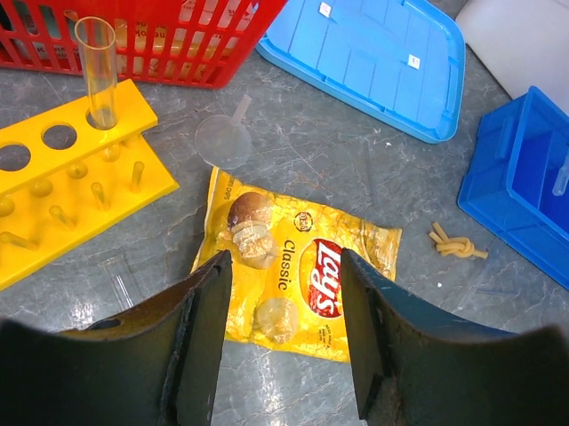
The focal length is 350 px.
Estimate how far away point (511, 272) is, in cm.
52.6
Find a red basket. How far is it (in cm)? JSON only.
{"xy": [172, 42], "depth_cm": 29.7}
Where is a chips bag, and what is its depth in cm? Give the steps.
Pixel: (285, 240)
Edges: (262, 345), (311, 203)
Size in pixels = √((311 - 262)² + (345 - 203)²) = 150 px
True size ≈ 16.1 cm
Distance from the camera = focal length · true size / size in pixels = 350 · 16.1 / 150 = 37.6 cm
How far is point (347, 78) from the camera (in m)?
0.470
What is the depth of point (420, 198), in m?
0.485
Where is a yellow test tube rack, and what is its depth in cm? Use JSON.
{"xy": [72, 193], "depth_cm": 30.8}
